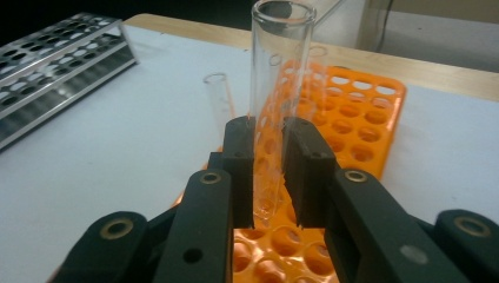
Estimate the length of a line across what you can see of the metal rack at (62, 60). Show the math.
Actual span ≈ 11.8 cm
Edges: (29, 35), (71, 102)
Span in the image = √((71 − 29)² + (102 − 35)²) = 79 px
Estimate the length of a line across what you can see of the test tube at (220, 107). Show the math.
Actual span ≈ 1.5 cm
Edges: (212, 110), (232, 104)
Span in the image = √((232 − 212)² + (110 − 104)²) = 21 px
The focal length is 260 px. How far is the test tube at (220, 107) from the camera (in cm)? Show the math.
Depth = focal length × actual span ÷ span in the image = 260 × 1.5 ÷ 21 = 18.6 cm
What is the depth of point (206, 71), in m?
0.396
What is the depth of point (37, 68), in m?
0.316
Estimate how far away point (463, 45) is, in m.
1.582
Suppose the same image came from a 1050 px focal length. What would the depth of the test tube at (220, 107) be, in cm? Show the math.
Depth = focal length × actual span ÷ span in the image = 1050 × 1.5 ÷ 21 = 75.0 cm
